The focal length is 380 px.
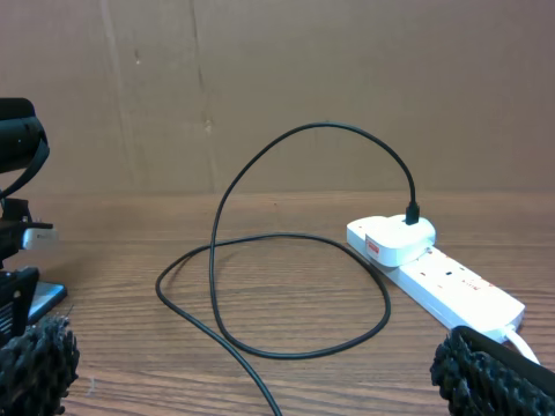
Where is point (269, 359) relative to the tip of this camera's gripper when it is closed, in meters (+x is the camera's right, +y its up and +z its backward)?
(-0.003, -0.095, -0.225)

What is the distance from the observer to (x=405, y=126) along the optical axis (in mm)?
579

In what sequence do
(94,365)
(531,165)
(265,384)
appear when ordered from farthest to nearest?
(531,165) > (94,365) > (265,384)

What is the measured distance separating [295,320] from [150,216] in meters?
0.321

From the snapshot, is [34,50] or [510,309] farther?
[34,50]

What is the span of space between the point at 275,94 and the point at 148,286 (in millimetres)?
338

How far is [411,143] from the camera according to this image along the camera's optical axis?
1.929 ft

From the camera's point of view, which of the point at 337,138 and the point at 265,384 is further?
the point at 337,138

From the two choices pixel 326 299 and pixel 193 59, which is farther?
pixel 193 59

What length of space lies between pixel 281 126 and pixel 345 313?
13.05 inches

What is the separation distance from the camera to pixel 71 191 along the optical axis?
68.3cm

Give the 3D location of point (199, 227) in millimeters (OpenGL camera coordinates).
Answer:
(-113, -28, -541)

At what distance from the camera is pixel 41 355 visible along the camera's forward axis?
0.254ft

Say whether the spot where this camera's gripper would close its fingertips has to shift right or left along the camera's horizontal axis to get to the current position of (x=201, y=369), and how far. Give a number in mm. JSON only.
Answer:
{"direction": "left", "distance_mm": 61}

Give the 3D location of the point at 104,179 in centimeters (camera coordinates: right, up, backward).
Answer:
(-31.3, 5.1, -66.6)

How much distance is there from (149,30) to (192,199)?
0.268 metres

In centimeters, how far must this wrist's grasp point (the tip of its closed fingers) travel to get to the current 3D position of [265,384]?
23.0

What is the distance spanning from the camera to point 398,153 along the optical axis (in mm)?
596

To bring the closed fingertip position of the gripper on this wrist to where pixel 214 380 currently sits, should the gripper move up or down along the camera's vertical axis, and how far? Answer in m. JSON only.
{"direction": "down", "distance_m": 0.106}

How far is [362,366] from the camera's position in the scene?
0.310 m

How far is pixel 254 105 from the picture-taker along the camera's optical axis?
0.586 meters

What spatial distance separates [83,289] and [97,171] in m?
0.304

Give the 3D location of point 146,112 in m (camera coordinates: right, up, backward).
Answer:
(-0.215, 0.156, -0.606)

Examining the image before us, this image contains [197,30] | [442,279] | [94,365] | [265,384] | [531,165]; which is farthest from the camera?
[531,165]

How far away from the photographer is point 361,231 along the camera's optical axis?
444 millimetres

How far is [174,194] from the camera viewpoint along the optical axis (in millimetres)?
652

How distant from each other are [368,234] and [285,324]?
0.130m
